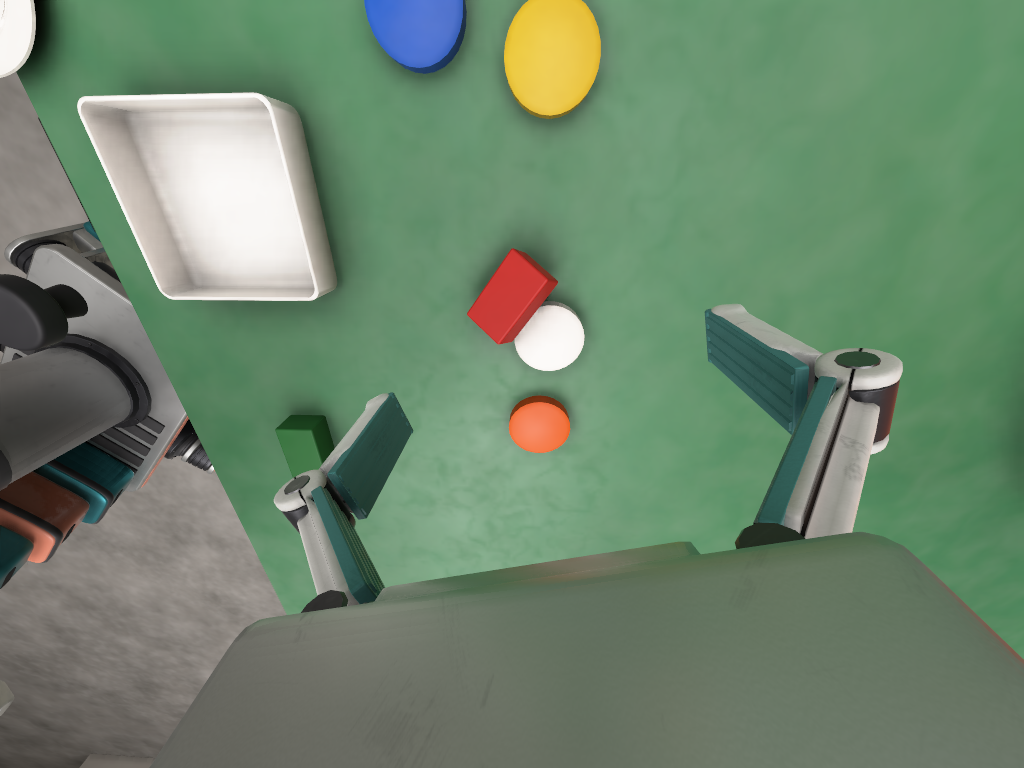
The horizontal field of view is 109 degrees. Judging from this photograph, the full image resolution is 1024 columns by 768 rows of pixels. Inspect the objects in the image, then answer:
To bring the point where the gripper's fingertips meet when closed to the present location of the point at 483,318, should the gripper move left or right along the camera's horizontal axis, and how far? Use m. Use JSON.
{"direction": "left", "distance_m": 0.037}

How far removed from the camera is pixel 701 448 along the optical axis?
0.375 m

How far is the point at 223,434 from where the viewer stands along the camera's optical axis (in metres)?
0.399

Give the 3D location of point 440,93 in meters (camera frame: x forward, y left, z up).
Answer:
(0.249, 0.049, 0.198)

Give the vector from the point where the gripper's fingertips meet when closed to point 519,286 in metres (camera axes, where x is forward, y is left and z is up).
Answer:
(0.101, 0.009, 0.069)

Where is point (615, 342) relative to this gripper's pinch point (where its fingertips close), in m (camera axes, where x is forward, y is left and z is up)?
(0.155, -0.078, 0.033)

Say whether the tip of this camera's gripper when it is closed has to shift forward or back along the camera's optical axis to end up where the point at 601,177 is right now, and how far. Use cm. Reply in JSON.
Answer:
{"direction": "forward", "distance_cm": 9.6}

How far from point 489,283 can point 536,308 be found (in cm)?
4.2

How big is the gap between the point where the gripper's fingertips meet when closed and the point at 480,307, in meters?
0.136

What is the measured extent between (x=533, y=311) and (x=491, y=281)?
4.1 cm

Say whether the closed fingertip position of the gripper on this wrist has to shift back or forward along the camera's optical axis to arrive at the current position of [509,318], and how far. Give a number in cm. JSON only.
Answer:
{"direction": "forward", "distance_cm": 10.9}

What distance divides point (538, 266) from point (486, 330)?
0.063m

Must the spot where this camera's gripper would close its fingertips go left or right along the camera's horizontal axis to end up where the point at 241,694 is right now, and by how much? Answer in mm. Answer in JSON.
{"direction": "left", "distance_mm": 51}

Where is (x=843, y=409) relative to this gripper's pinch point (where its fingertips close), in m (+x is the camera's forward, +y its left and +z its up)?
(-0.083, -0.066, -0.010)

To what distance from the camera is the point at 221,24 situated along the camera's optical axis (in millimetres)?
238

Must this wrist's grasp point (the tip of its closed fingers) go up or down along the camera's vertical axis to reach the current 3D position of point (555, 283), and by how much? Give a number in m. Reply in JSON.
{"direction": "up", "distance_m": 0.074}

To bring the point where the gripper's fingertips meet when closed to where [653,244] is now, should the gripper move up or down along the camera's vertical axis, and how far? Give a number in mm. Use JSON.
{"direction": "up", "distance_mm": 106}

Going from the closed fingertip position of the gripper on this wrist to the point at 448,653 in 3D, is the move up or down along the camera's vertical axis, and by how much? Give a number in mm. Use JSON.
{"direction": "down", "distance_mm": 38}

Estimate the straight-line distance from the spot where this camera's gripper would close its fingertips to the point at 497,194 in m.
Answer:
0.176

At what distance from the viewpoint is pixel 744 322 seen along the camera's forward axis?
0.131 meters
